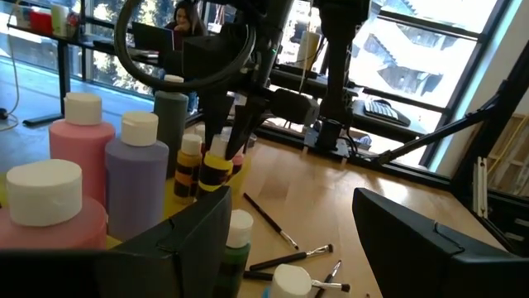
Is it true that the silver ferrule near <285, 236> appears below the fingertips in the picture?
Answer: Yes.
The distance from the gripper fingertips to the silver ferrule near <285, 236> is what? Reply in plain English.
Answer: Roughly 28.4 centimeters.
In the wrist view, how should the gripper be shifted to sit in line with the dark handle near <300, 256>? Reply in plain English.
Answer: Jog 3.2 centimeters right and 18.8 centimeters down.
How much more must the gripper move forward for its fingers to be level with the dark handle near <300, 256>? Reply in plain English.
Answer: Roughly 18.1 centimeters ahead of the tips.
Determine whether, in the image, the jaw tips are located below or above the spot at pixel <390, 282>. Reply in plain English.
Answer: In the image, the jaw tips are above the spot at pixel <390, 282>.
